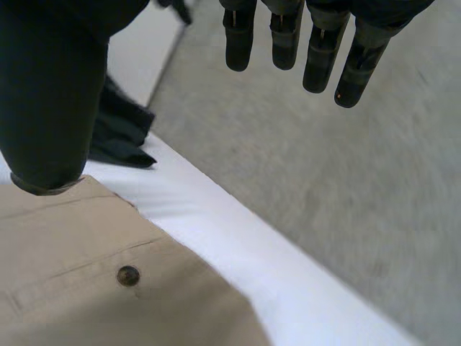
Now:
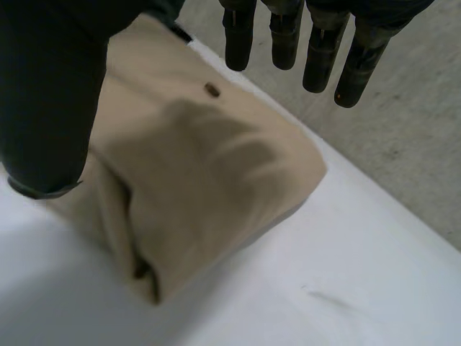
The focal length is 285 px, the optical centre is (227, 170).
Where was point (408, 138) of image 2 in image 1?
[392, 250]
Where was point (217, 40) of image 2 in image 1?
[190, 149]
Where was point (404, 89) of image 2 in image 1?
[377, 197]
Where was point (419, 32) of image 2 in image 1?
[381, 142]
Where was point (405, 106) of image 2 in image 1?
[382, 215]
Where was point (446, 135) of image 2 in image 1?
[432, 248]
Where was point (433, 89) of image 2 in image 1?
[407, 198]
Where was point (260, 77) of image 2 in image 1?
[233, 185]
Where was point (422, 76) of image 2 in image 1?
[393, 184]
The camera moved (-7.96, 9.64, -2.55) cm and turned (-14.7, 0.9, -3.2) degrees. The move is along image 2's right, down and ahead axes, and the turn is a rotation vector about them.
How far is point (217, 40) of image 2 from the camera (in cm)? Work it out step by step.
Match in image 1: (190, 149)
Lens distortion: small
Corrected for the turn = (190, 149) rotated by (14.7, -0.9, 3.2) degrees = (187, 70)
Shift in x = 187 − 217 = -30 px
Pixels from centre = 187 − 227 = -40 px
Depth = (focal length × move right − pixels from centre × move ahead) / shift = (285 × (-7.96) − (-40) × (-2.55)) / (-30) = (-2268.6 − 102) / (-30) = -2370.6 / (-30) = 79.0 cm
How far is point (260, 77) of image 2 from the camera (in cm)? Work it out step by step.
Match in image 1: (233, 185)
Lens distortion: small
Corrected for the turn = (233, 185) rotated by (14.7, -0.9, 3.2) degrees = (230, 111)
Shift in y = 111 − 77 = 34 px
Pixels from centre = 111 − 170 = -59 px
Depth = (focal length × move down − pixels from centre × move ahead) / shift = (285 × 9.64 − (-59) × (-2.55)) / 34 = (2747.4 − 150.45) / 34 = 2596.95 / 34 = 76.4 cm
